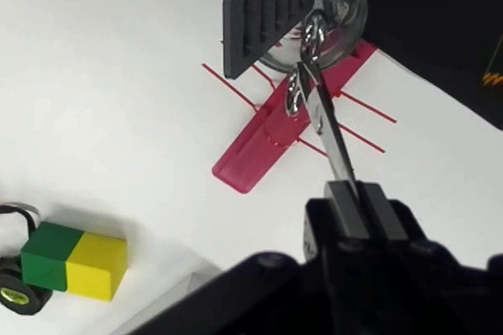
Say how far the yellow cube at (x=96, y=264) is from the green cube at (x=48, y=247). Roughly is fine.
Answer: approximately 6 cm
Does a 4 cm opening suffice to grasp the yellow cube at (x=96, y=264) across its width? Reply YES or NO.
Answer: NO
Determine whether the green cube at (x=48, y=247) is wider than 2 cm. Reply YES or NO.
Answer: YES
